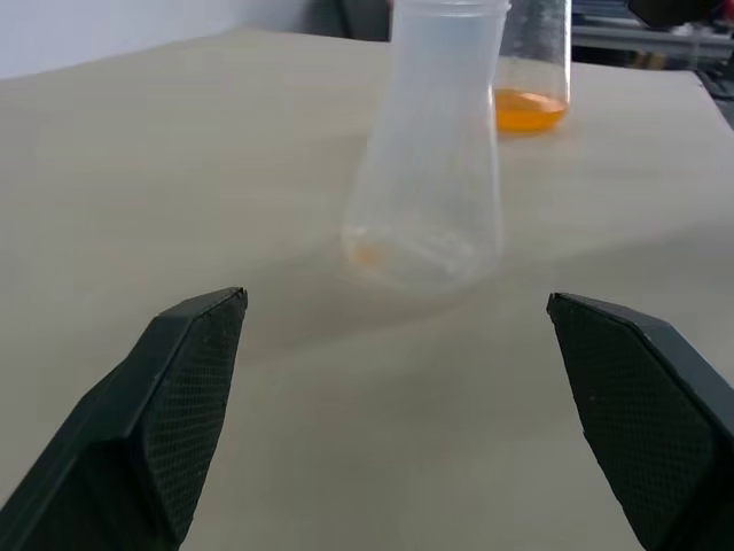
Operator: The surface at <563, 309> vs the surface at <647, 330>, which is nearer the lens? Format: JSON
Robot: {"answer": "surface at <647, 330>"}
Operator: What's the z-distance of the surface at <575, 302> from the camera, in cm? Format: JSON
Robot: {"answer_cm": 9.1}
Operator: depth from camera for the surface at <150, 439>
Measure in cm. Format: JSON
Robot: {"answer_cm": 5.8}
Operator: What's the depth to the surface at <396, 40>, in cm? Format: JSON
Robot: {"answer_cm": 18.2}
